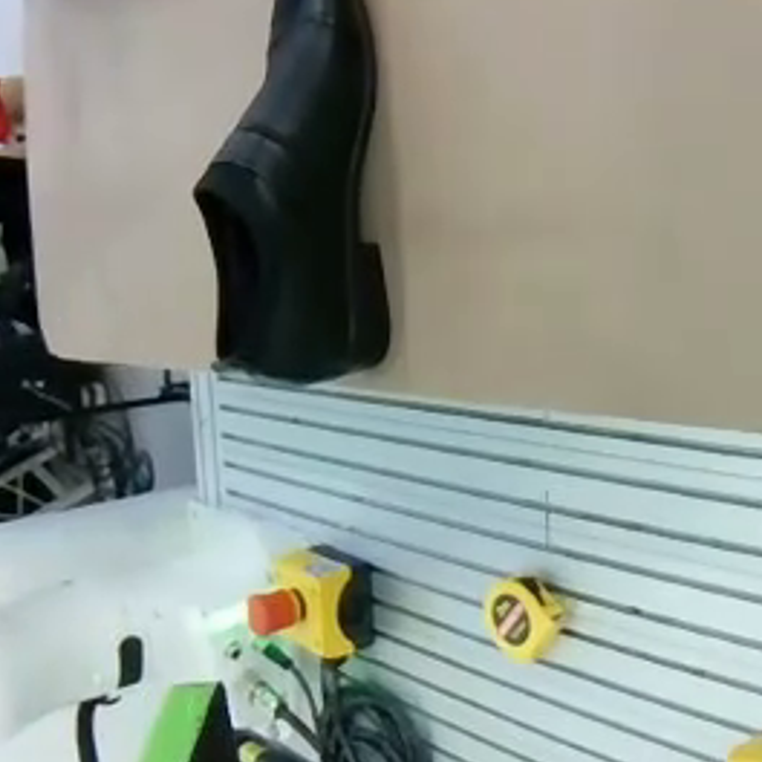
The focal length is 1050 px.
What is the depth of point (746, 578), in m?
0.628
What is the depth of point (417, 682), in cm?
88.8
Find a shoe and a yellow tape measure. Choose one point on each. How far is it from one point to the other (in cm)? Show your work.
Shoe: at (301, 281), depth: about 57.8 cm
Yellow tape measure: at (526, 613), depth: about 74.3 cm
Offset in the image plane: about 25.6 cm
Depth offset = 74.3 - 57.8 = 16.5 cm
Total distance = sqrt(offset in the image plane^2 + depth offset^2) = sqrt(25.6^2 + 16.5^2) = 30.5 cm
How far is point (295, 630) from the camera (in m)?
0.898
